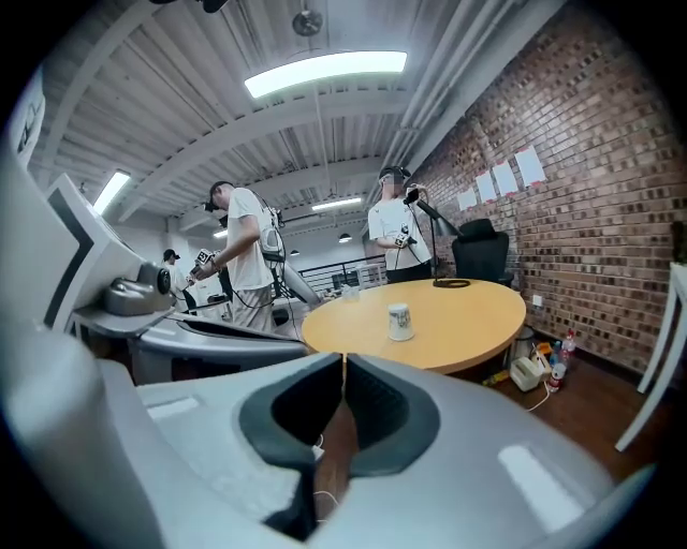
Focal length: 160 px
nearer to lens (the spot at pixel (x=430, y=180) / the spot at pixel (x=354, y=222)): The spot at pixel (x=430, y=180)
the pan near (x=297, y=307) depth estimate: Can't see any pan
